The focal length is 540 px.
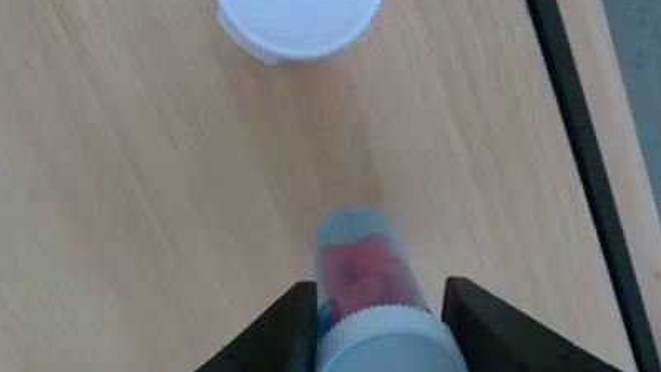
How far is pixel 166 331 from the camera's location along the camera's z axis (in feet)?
0.50

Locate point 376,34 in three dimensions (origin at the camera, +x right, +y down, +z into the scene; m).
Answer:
(0.012, -0.040, 0.144)

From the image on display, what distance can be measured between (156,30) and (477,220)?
4.01 inches

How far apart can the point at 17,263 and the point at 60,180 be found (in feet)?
0.09

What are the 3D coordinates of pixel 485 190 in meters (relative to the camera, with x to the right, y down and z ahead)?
(0.045, 0.001, 0.156)

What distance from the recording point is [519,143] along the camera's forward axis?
0.507 ft

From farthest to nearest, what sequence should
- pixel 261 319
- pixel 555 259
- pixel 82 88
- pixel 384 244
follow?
1. pixel 555 259
2. pixel 82 88
3. pixel 384 244
4. pixel 261 319

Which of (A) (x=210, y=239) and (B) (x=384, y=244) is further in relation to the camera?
(A) (x=210, y=239)

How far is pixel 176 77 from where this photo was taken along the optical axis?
0.14m

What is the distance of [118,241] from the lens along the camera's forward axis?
0.482ft

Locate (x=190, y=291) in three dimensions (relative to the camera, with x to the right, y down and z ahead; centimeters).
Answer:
(-4.0, 3.0, 15.2)

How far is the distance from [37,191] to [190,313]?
0.173 ft

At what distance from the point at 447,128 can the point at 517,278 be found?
0.168 feet

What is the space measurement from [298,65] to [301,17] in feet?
0.21

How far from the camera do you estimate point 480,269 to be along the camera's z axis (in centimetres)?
16.1

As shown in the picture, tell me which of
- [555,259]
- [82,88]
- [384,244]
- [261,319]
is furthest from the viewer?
[555,259]

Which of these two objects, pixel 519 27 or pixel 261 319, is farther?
pixel 519 27

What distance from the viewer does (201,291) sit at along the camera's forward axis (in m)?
0.15

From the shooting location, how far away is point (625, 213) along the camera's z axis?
19.9cm

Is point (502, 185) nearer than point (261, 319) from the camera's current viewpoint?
No

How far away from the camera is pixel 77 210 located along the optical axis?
14.4 centimetres

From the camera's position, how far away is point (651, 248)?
20.6cm

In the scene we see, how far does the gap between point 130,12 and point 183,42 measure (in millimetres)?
15
